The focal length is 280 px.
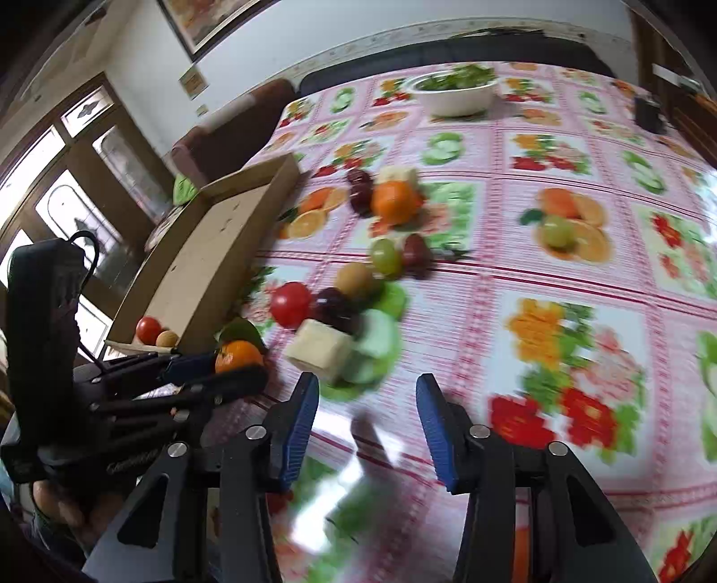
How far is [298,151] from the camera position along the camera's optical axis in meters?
0.416

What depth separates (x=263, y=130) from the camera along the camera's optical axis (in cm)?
133.9

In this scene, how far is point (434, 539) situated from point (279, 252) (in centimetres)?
25.4

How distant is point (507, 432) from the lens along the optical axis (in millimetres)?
107

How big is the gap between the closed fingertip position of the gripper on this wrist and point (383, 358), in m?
0.028

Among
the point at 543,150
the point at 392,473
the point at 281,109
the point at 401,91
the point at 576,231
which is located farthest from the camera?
the point at 281,109

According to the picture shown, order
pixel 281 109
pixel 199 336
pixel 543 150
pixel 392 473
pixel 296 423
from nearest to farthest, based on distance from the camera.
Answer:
pixel 296 423 → pixel 392 473 → pixel 199 336 → pixel 543 150 → pixel 281 109

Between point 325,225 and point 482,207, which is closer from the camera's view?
point 482,207

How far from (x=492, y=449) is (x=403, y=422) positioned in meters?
0.065

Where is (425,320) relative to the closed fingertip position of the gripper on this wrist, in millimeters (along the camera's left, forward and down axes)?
(-34, 31, -30)

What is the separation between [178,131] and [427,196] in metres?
3.234

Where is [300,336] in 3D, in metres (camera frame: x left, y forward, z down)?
(0.035, 0.147, 0.015)

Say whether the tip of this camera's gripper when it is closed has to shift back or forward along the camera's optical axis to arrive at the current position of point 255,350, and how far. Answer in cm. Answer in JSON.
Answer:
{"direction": "forward", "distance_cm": 3.8}

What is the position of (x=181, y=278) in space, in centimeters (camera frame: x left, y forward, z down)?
(23.5, 29.5, -3.8)

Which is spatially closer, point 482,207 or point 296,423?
point 296,423

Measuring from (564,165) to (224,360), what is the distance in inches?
13.43

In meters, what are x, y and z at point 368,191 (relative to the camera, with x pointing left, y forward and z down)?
(-0.002, 0.229, -0.103)

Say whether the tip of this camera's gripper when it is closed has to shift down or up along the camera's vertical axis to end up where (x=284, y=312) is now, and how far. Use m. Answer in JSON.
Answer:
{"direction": "up", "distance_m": 0.034}

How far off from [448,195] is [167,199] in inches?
139.96

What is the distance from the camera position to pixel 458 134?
0.281 metres

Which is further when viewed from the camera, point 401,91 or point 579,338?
point 401,91

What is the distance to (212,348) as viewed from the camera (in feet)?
0.675

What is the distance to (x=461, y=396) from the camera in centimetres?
12.6

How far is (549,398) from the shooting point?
10.7 cm

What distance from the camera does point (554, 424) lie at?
0.327 ft

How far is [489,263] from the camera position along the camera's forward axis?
0.548ft

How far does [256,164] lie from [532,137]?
37.6cm
